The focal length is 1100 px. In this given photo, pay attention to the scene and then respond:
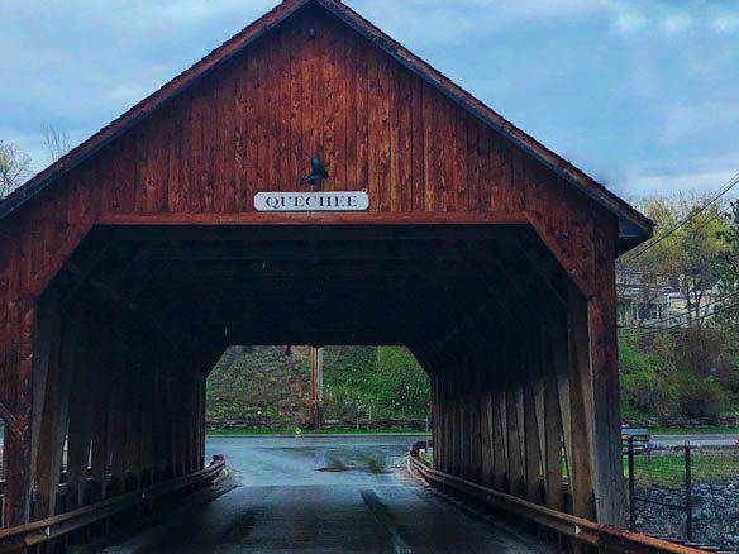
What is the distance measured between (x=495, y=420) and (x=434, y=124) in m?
11.6

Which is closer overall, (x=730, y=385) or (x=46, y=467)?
(x=46, y=467)

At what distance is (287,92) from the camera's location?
16.5 m

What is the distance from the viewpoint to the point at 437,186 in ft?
53.6

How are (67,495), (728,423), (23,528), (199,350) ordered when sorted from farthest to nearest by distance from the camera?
(728,423) > (199,350) > (67,495) > (23,528)

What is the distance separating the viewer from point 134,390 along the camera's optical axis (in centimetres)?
2505

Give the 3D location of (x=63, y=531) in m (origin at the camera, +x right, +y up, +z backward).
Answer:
(-4.80, -4.00, -17.13)

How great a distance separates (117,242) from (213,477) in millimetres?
21462

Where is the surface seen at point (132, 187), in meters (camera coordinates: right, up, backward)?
(-3.55, 1.33, -16.21)

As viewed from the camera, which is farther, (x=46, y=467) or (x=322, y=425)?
(x=322, y=425)

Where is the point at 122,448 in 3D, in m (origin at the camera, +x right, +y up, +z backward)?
(-5.34, -3.70, -23.56)

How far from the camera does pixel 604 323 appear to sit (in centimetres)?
1616

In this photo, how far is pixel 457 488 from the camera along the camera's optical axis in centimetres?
3076

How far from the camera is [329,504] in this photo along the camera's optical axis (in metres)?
28.8

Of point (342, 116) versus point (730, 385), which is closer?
point (342, 116)

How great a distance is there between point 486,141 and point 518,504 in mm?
8204

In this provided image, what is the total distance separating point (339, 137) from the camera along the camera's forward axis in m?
16.4

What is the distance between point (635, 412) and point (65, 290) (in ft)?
187

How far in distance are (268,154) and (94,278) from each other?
13.4 feet

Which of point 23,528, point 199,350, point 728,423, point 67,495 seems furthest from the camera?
point 728,423

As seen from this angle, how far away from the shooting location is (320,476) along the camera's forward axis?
41.6m

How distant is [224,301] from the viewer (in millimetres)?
26767

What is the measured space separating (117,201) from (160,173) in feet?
2.50
